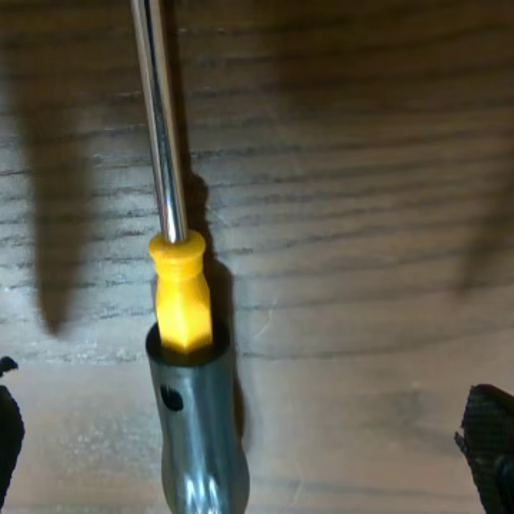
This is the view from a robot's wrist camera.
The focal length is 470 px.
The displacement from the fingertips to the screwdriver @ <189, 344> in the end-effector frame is 0.009 metres left, 0.016 metres up and 0.005 metres forward.
